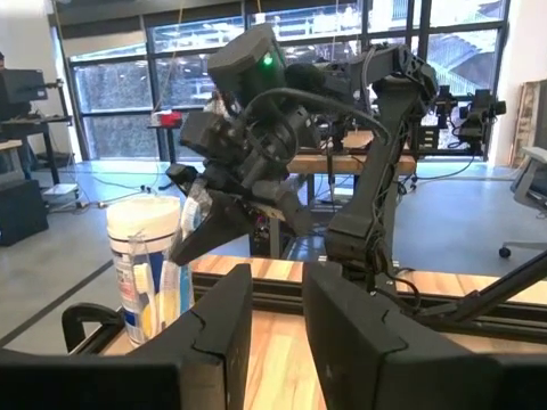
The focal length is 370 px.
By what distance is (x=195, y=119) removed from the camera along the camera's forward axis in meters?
0.332

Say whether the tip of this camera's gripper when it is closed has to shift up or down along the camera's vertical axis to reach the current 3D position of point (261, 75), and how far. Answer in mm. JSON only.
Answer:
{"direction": "up", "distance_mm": 139}

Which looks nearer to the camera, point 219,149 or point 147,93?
point 219,149

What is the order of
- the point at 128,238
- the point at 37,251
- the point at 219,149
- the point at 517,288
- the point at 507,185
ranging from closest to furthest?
the point at 219,149 < the point at 128,238 < the point at 517,288 < the point at 37,251 < the point at 507,185

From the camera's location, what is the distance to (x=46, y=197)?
363.1 centimetres

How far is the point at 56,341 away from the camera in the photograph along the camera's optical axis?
5.843 ft

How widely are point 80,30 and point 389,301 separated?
18.531 ft

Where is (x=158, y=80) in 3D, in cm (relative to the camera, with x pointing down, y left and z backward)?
(-164.7, 151.5, -477.5)

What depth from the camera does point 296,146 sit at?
14.96 inches

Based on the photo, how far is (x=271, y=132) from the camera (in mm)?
371

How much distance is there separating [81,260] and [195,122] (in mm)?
2733

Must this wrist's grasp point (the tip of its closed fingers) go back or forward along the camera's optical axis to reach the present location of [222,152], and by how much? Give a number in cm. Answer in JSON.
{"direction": "forward", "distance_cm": 22.5}

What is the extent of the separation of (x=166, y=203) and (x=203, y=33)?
459.1cm

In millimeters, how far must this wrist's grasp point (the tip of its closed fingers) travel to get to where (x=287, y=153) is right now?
278

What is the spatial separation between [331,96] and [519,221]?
3177 millimetres

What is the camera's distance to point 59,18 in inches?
186.87

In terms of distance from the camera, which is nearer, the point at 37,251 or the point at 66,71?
the point at 37,251

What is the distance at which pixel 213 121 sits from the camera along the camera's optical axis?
315mm

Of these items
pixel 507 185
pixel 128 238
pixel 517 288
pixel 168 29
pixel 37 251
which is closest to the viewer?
pixel 128 238

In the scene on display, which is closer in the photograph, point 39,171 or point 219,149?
point 219,149

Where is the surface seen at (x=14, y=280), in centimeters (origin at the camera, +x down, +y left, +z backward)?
(51.9, 177.3, -237.6)

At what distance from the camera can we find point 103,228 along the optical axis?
323.8cm

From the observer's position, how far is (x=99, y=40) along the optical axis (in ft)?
15.687

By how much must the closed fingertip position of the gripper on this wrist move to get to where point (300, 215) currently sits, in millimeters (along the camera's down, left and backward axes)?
(-11, -20, -205)

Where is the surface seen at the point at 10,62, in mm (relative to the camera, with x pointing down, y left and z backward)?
(-1708, 3130, -4152)

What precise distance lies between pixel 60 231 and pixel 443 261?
312.1cm

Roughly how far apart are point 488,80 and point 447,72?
1.372 ft
